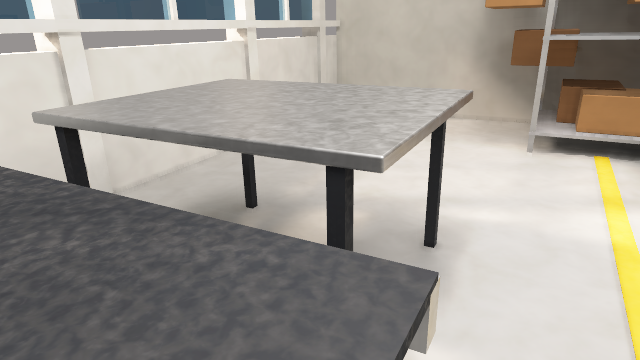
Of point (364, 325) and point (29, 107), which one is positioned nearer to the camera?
point (364, 325)

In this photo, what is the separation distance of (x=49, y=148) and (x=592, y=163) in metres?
4.419

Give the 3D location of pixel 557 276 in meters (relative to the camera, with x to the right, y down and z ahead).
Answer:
(1.206, 0.490, 2.155)

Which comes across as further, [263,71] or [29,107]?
[263,71]

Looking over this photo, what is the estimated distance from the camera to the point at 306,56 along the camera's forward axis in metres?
5.640

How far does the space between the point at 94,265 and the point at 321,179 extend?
269.8 centimetres

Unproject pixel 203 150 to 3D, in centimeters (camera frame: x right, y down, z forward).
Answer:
(-115.1, -29.1, 419.2)

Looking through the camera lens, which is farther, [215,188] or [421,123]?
[215,188]

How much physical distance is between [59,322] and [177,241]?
1.076 ft

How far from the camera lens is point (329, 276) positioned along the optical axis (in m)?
0.897

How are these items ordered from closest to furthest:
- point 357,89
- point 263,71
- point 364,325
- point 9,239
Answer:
point 364,325
point 9,239
point 357,89
point 263,71

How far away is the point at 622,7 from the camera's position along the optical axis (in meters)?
4.629

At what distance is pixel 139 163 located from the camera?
3.549 meters

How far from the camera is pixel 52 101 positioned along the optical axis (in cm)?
285.9

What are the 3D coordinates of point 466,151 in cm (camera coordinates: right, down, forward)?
(148.3, -28.9, 429.7)

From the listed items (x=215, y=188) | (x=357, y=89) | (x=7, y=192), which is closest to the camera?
(x=7, y=192)

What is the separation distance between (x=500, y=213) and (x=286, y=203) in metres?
1.493

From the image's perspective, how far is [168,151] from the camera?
3.804 m

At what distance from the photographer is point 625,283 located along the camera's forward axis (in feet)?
6.795

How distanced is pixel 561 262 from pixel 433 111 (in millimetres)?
1282

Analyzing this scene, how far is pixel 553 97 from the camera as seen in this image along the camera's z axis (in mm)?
5206

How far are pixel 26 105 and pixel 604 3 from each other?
18.365 ft

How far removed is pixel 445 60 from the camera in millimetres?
5674
